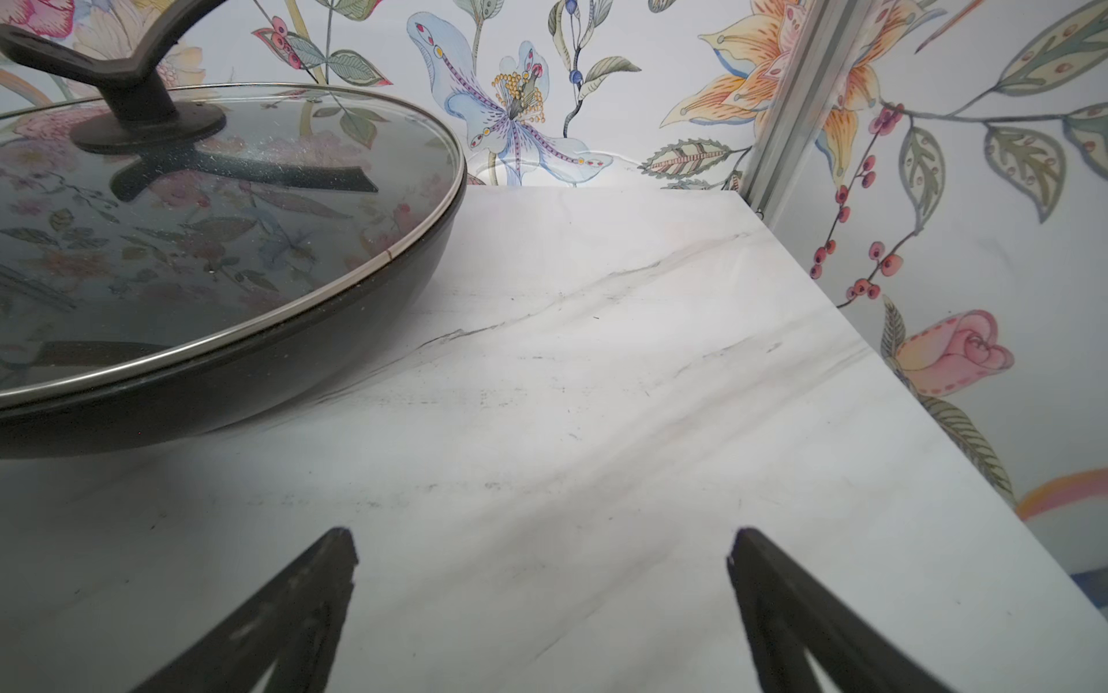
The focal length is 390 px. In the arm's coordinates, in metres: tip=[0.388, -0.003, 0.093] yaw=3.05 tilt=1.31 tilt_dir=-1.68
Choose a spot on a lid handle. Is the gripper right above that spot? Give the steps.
Lid handle: at (148, 121)
Spot straight below the gripper: (533, 642)
Error right in the image ≈ -0.187 m
Error up in the image ≈ 0.157 m
Image right, in the arm's axes = (cos(yaw), sin(yaw)) = (cos(3.05), sin(3.05)) = (-0.996, 0.091)
Image up, in the arm's axes = (-sin(yaw), cos(yaw)) = (-0.091, -0.996)
Move = error right * image right + error up * image up = -0.187 * (-0.996, 0.091) + 0.157 * (-0.091, -0.996) = (0.172, -0.173) m
New position = tip + move = (0.388, -0.003) + (0.172, -0.173) = (0.560, -0.176) m
Length of the move = sqrt(0.172^2 + (-0.173)^2) = 0.244 m
Lined up (within 0.02 m)? 0.244 >= 0.02, so no
